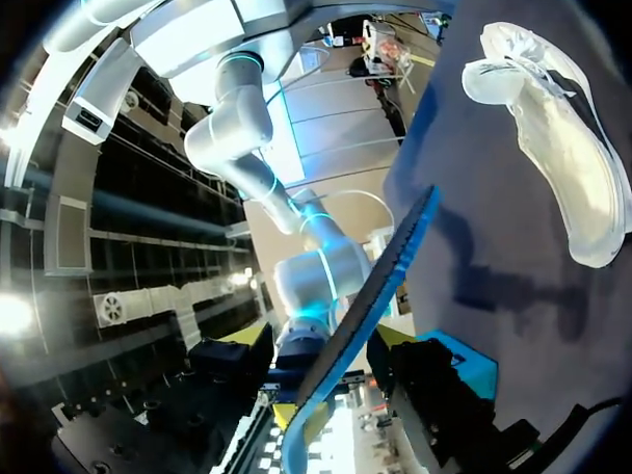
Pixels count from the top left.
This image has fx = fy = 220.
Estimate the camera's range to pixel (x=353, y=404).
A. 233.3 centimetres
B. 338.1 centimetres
B
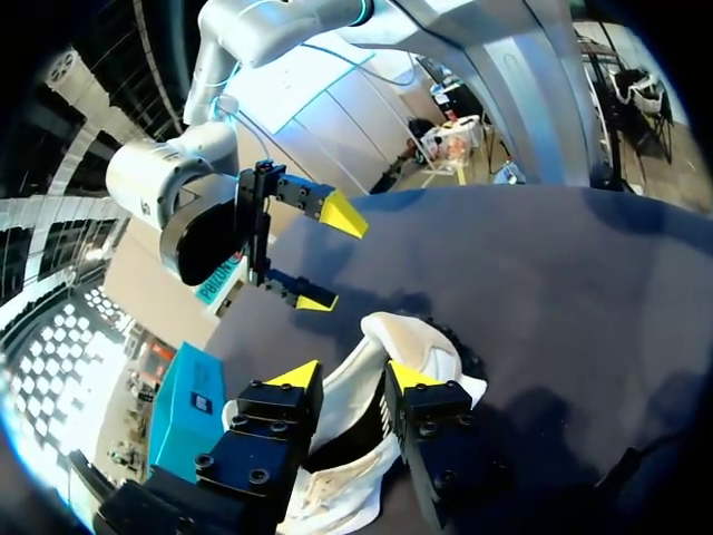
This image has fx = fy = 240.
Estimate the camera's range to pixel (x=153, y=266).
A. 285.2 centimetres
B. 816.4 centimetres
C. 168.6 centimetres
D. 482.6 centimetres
C
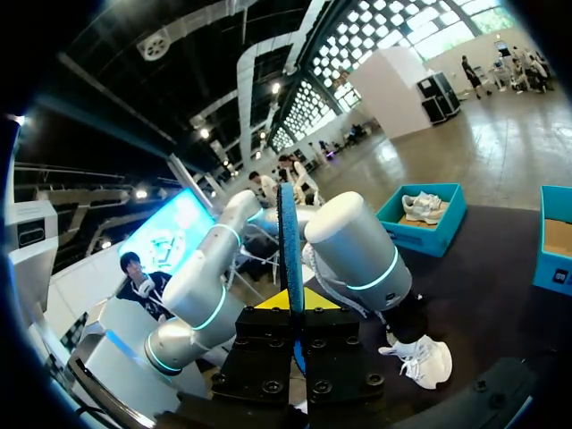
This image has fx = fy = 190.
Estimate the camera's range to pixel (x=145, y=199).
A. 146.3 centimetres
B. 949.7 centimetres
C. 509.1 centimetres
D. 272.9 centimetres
C
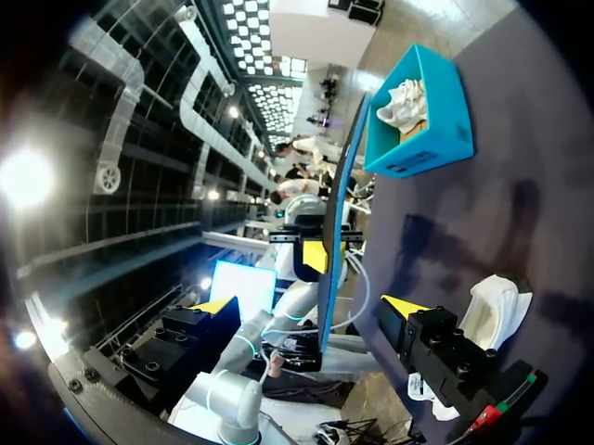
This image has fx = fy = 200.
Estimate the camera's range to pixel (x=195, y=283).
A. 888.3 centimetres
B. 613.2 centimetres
B
